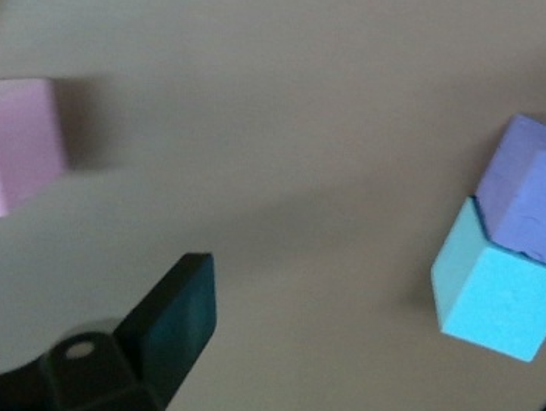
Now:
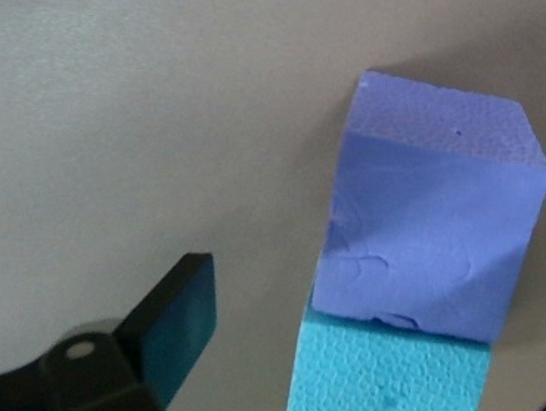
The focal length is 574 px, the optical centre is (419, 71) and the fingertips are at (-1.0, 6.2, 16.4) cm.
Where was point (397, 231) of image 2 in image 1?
out of view
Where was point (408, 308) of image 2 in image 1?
[541, 249]
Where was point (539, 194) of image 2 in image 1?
out of view
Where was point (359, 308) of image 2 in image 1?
[517, 244]
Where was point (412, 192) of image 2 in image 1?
out of view
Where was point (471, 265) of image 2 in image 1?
out of view
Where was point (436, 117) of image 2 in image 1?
out of view
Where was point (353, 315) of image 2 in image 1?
[512, 248]
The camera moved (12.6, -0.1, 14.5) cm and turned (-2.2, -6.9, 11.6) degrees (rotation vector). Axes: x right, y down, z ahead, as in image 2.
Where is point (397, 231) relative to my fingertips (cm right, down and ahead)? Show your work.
Same point in image 1: out of view, so can't triangulate
Estimated depth: about 15.9 cm
Right of the camera = (x - centre x) * depth / focal length = (397 - 419) * 15.9 / 574 = -0.6 cm
Down from the camera = (y - centre y) * depth / focal length = (231 - 71) * 15.9 / 574 = 4.4 cm
From the fingertips = (right, down, depth) - fingertips = (-0.6, 4.4, 15.9) - (-1.0, 6.2, 16.4) = (0.4, -1.8, -0.5) cm
Between the fingers? no
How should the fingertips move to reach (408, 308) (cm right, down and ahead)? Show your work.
Same point in image 1: (541, 249)
Lens distortion: small
Corrected for the turn = (541, 249) rotated by (2.2, 6.9, -11.6) degrees = (646, 196)
Shift in x = 646 - 408 = 238 px
Pixels from centre = 646 - 419 = 227 px
Depth = (focal length * move right - pixels from centre * move ahead) / shift = (574 * 12.6 - 227 * 14.5) / 238 = (7232.4 - 3291.5) / 238 = 3940.9 / 238 = 16.6 cm
Right of the camera = (x - centre x) * depth / focal length = (408 - 419) * 16.6 / 574 = -0.3 cm
Down from the camera = (y - centre y) * depth / focal length = (308 - 71) * 16.6 / 574 = 6.9 cm
From the fingertips = (right, down, depth) - fingertips = (-0.3, 6.9, 16.6) - (-1.0, 6.2, 16.4) = (0.7, 0.7, 0.2) cm
Between the fingers? yes
